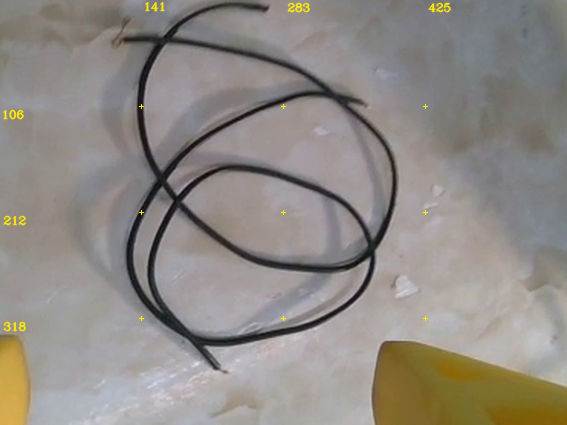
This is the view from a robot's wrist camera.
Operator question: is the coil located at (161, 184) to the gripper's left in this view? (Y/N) Y
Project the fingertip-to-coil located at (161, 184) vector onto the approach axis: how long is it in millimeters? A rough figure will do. 168 mm
